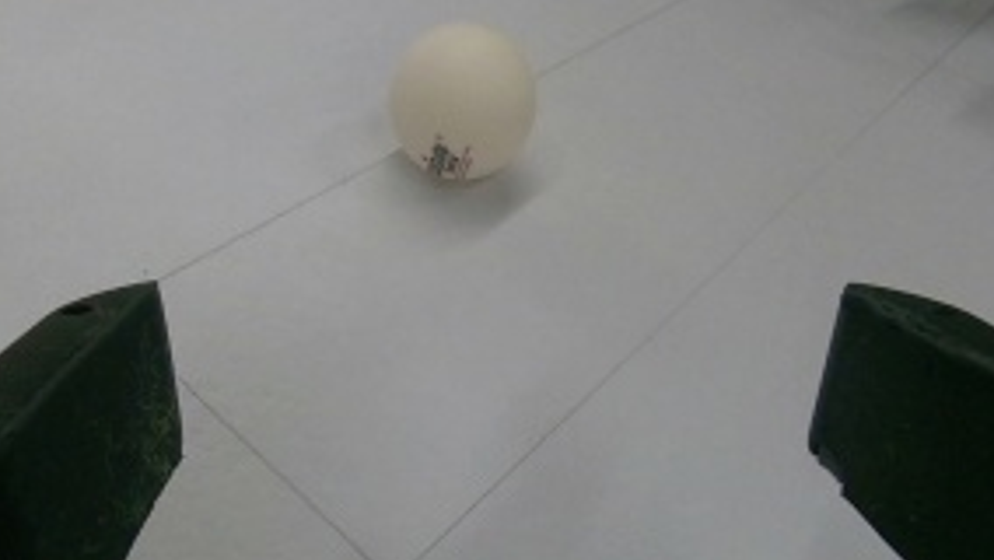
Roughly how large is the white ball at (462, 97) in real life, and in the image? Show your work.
True span ≈ 3.8 cm
Opposite edges: (462, 26), (462, 180)
Apparent span = 180 - 26 = 154 px
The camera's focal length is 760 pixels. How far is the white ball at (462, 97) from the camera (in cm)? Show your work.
Distance from the camera = focal length · true span / apparent span = 760 · 3.8 / 154 = 18.8 cm
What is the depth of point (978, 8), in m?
0.340
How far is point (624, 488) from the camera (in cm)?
15.7
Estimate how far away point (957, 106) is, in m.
0.280
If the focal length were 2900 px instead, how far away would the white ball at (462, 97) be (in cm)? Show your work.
Distance from the camera = focal length · true span / apparent span = 2900 · 3.8 / 154 = 71.6 cm
